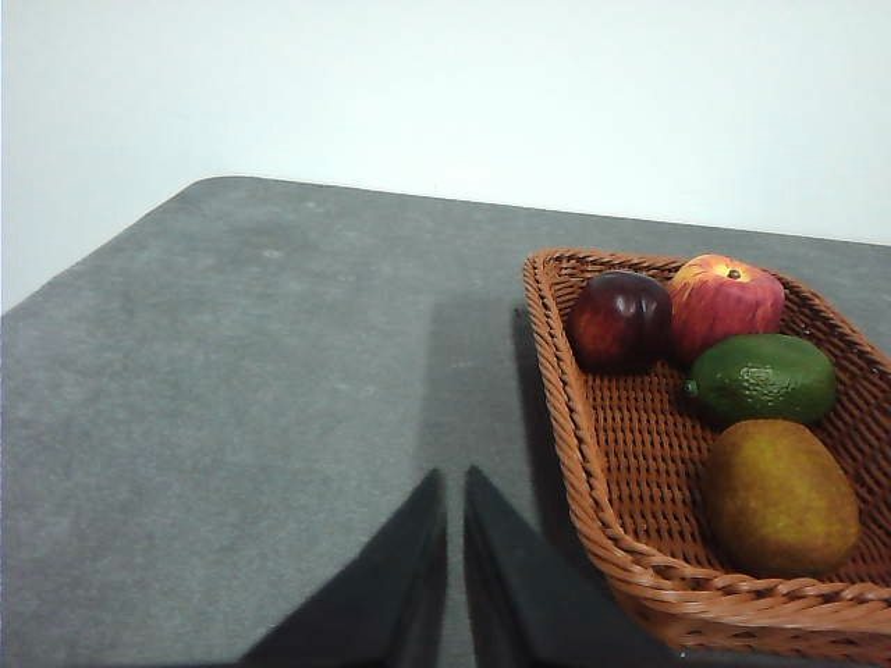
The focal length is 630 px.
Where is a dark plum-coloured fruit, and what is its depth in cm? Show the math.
Position in the image: (621, 320)
Edge pixels: (618, 272), (618, 372)
Size in the image = 372 - 272 = 100 px
Real size ≈ 6.2 cm
Distance from the camera = focal length * real size / size in the image = 630 * 6.2 / 100 = 39.1 cm
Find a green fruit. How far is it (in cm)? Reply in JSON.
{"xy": [762, 376], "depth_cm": 33.5}
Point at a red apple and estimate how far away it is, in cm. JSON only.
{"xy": [724, 299], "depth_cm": 37.8}
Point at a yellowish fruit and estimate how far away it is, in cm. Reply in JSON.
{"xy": [780, 496], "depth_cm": 26.0}
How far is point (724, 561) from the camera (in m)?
0.279
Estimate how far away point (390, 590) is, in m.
0.080
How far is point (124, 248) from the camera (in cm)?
51.5
